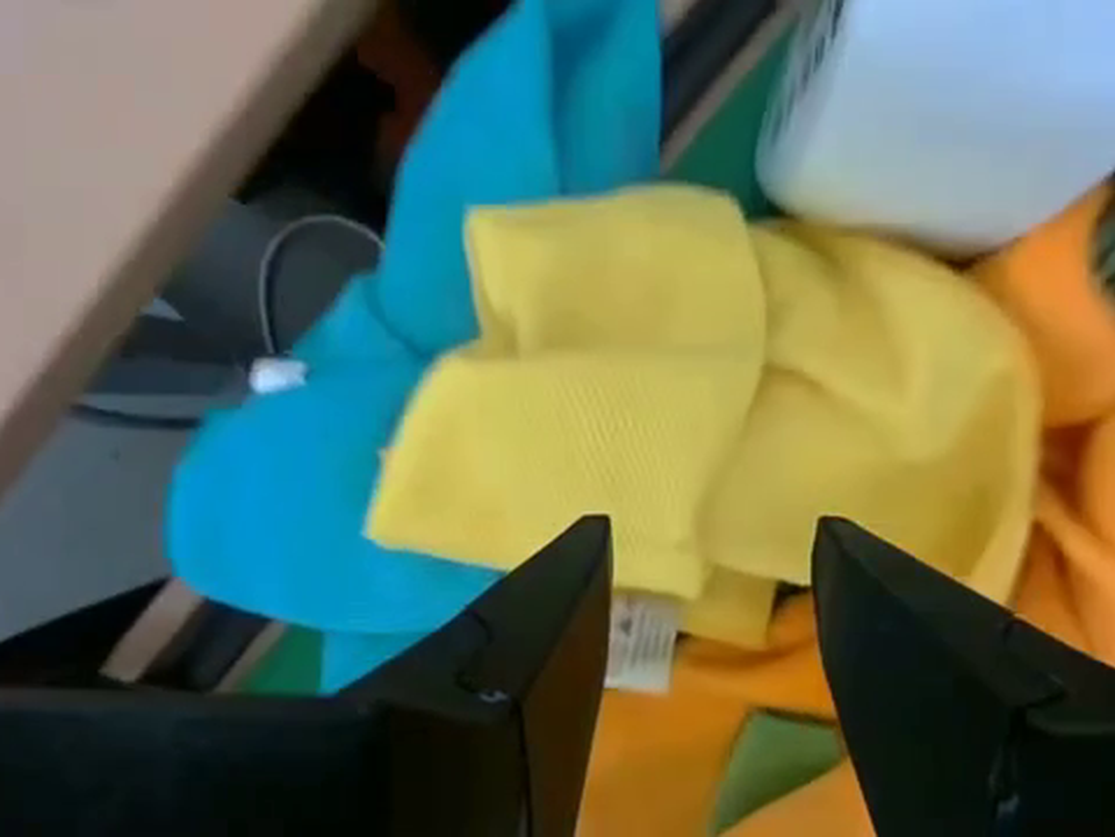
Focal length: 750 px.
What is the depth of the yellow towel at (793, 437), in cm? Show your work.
True span ≈ 15.1 cm
Opposite edges: (467, 346), (1029, 503)
Span in the image = √((1029 − 467)² + (503 − 346)²) = 584 px
Depth = focal length × true span / span in the image = 750 × 15.1 / 584 = 19.4 cm
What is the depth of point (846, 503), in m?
0.201
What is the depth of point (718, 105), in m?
0.261
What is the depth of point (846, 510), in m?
0.201
